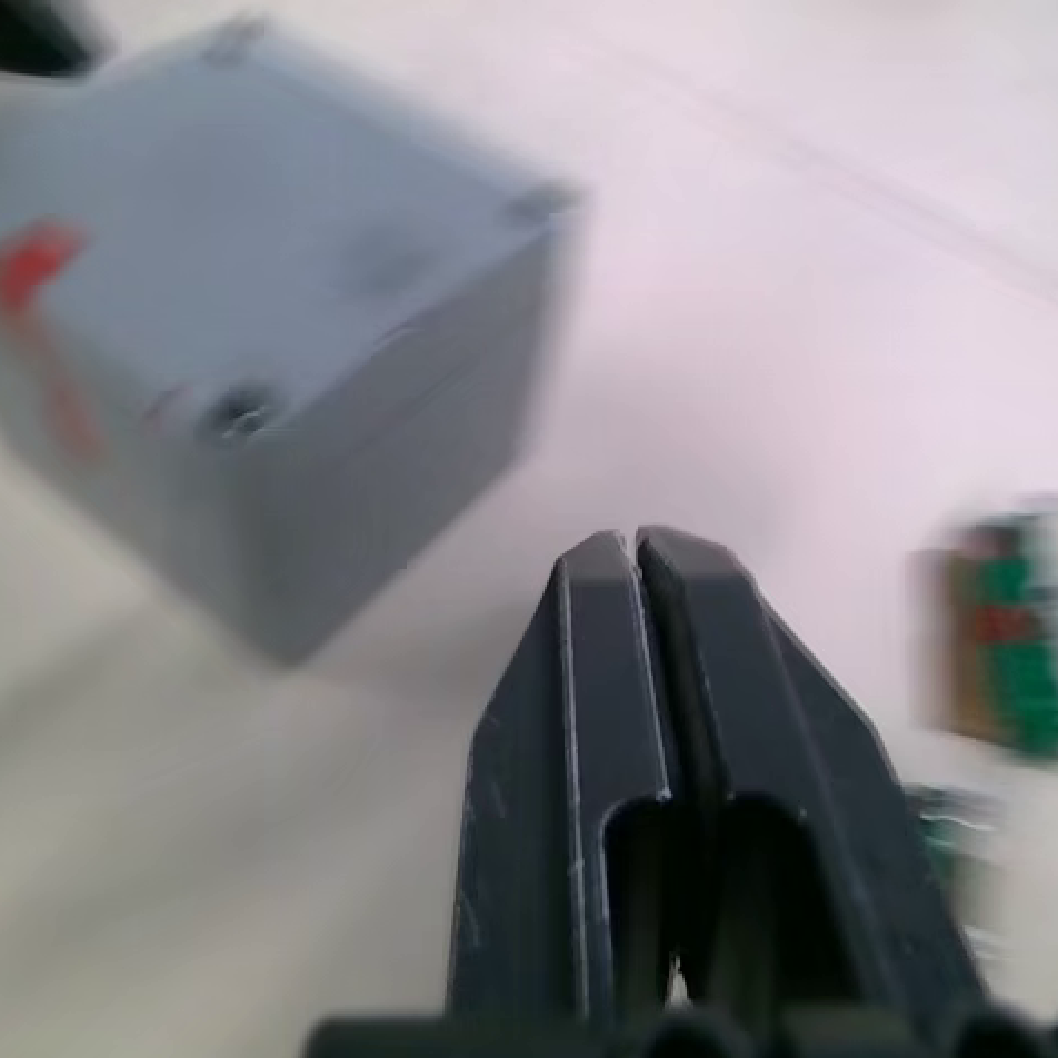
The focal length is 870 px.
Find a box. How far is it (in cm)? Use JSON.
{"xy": [241, 298], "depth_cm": 11.5}
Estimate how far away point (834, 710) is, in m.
0.07
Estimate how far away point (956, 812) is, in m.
0.14
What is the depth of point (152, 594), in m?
0.15
